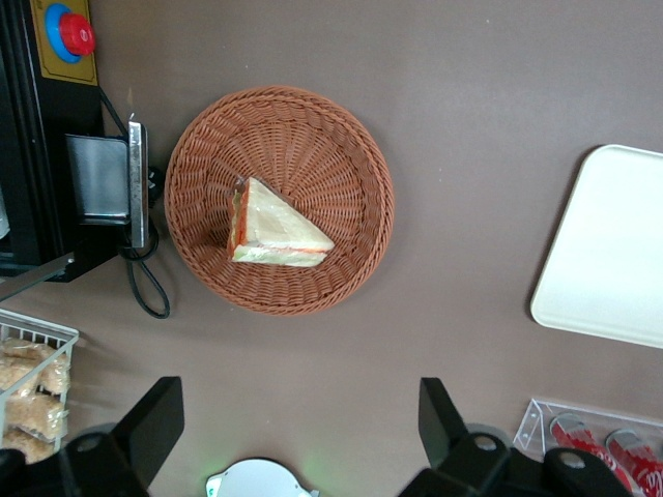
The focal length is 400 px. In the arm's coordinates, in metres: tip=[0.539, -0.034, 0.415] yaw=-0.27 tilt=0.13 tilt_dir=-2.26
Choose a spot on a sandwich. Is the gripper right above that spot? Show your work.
Sandwich: pixel (270, 233)
Where the gripper would land: (338, 211)
Error right in the picture ≈ -0.075 m
Error up in the picture ≈ -0.010 m
Picture right, in the arm's axes = (cos(yaw), sin(yaw)) = (cos(-0.27), sin(-0.27)) = (0.964, -0.267)
Picture up, in the arm's axes = (-sin(yaw), cos(yaw)) = (0.267, 0.964)
Move = error right × picture right + error up × picture up = -0.075 × (0.964, -0.267) + (-0.010) × (0.267, 0.964) = (-0.075, 0.010) m
Goal = tip + move = (0.539, -0.034) + (-0.075, 0.010) = (0.464, -0.024) m
Distance to move = √((-0.075)² + 0.010²) = 0.076 m
Lined up (within 0.02 m)? 0.076 ≥ 0.02, so no
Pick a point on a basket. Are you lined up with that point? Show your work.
Basket: pixel (286, 137)
Where the gripper would land: (338, 211)
Error right in the picture ≈ -0.066 m
Error up in the picture ≈ 0.097 m
Picture right, in the arm's axes = (cos(yaw), sin(yaw)) = (cos(-0.27), sin(-0.27)) = (0.964, -0.267)
Picture up, in the arm's axes = (-sin(yaw), cos(yaw)) = (0.267, 0.964)
Move = error right × picture right + error up × picture up = -0.066 × (0.964, -0.267) + 0.097 × (0.267, 0.964) = (-0.038, 0.111) m
Goal = tip + move = (0.539, -0.034) + (-0.038, 0.111) = (0.501, 0.077) m
Distance to move = √((-0.038)² + 0.111²) = 0.117 m
Lined up (within 0.02 m)? 0.117 ≥ 0.02, so no
